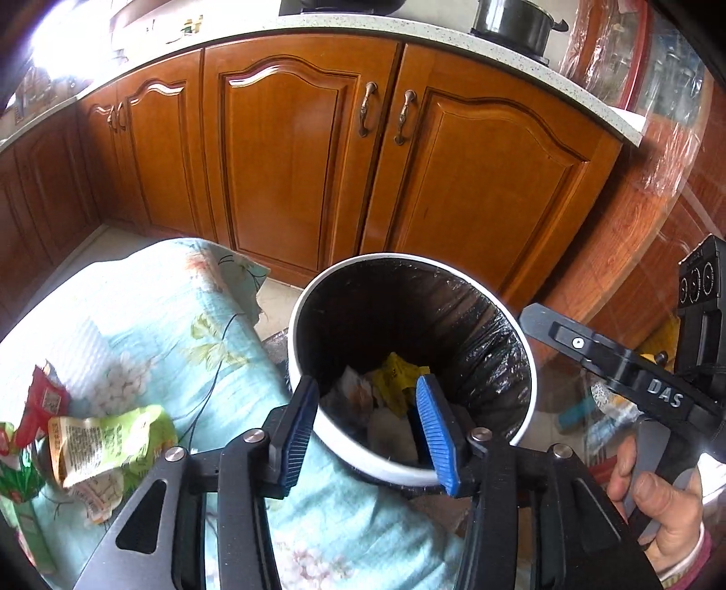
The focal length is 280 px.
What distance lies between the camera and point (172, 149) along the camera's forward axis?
55.1cm

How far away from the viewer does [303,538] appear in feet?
0.406

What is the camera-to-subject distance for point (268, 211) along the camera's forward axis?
2.124 ft

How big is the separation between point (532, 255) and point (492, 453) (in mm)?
611

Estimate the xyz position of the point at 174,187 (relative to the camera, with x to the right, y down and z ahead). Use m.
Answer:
(-0.592, -0.382, 0.651)

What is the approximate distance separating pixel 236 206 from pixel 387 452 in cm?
69.3

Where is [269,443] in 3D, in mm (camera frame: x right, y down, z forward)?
(-28, 38, 72)

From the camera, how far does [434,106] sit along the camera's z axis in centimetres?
39.1

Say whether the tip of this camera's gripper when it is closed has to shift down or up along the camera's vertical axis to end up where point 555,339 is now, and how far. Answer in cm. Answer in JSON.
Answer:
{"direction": "up", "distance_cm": 1.9}

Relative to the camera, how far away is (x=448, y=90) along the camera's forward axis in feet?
1.171

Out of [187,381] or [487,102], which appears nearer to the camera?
[187,381]

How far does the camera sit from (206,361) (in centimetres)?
18.5

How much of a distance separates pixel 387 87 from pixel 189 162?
563 millimetres

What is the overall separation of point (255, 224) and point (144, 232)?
62.6 cm

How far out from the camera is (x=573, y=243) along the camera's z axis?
54.9cm

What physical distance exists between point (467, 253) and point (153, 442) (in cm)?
63.1

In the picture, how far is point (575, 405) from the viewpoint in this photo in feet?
2.176

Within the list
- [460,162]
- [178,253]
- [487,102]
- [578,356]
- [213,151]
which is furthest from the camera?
[213,151]

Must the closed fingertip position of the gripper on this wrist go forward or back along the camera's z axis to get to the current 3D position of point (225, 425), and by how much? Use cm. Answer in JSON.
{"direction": "forward", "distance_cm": 3.0}

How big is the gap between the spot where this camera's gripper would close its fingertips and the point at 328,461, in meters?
0.070

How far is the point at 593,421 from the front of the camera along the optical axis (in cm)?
54.5

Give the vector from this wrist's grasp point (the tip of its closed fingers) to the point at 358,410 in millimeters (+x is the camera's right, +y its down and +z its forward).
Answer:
(-8, 69, 153)

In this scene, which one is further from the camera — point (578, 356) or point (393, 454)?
point (393, 454)

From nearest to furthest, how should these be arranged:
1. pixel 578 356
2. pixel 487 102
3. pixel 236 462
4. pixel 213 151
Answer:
pixel 236 462
pixel 578 356
pixel 487 102
pixel 213 151

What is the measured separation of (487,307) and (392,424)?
0.520 ft

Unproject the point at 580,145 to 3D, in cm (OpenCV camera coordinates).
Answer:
(39.6, -30.7, 33.6)

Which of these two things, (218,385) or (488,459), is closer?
(488,459)
